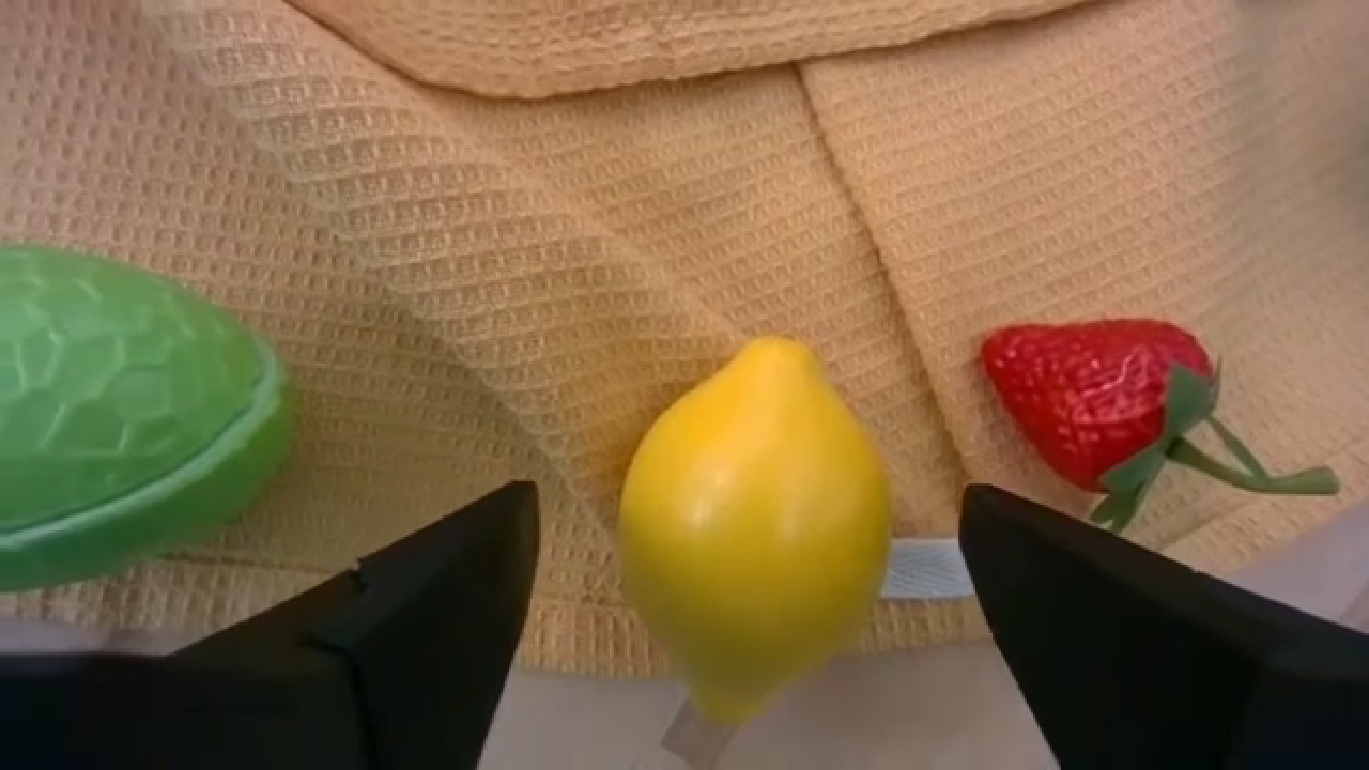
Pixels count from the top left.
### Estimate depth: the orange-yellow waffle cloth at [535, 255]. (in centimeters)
10.8 cm.

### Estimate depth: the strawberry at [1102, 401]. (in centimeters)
11.6 cm.

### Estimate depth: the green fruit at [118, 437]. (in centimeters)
8.6 cm.

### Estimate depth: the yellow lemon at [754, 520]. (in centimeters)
10.0 cm.

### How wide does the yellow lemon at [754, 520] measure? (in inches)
1.8 in.

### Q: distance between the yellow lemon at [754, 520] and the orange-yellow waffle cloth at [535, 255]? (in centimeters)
5.3 cm.

